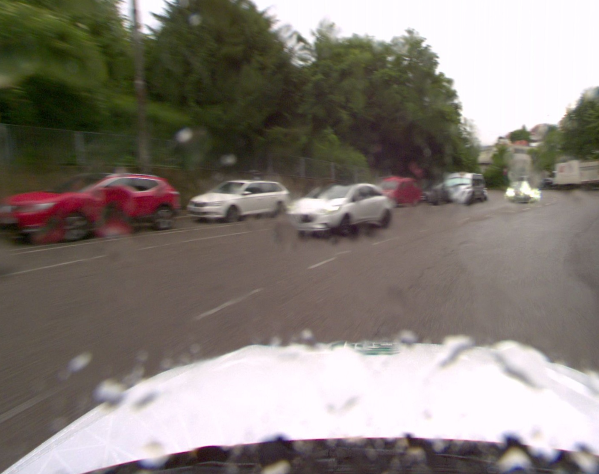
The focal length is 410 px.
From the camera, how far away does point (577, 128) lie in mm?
66814

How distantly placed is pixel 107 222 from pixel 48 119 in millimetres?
7628

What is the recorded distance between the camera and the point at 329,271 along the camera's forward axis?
6.95 meters

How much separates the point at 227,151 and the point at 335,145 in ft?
45.5

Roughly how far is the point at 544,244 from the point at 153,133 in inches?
676

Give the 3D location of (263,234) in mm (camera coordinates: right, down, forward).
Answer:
(-884, -91, 11473)

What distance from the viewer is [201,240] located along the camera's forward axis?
10334 mm

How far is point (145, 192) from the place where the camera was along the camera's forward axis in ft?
39.9

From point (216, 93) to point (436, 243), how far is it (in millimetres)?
12917

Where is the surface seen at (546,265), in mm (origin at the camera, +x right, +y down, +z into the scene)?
(4574, 545, 7202)

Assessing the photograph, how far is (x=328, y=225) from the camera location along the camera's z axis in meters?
11.4

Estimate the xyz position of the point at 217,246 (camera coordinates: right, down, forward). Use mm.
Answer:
(-1731, 179, 9612)

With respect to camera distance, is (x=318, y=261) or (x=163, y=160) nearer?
(x=318, y=261)

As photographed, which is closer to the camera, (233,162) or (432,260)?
(432,260)

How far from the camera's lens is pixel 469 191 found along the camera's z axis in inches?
1205

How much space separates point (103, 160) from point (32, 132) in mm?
2269

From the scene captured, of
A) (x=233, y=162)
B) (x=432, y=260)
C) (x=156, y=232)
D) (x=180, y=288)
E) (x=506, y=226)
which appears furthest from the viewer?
(x=233, y=162)

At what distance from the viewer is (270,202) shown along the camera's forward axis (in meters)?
16.4

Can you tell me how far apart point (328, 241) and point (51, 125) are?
1114 centimetres

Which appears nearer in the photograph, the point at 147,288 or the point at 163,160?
the point at 147,288

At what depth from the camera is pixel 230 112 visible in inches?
713

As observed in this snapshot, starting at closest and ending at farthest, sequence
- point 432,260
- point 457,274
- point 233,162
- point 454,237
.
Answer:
point 457,274
point 432,260
point 454,237
point 233,162

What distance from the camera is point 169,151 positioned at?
64.1ft
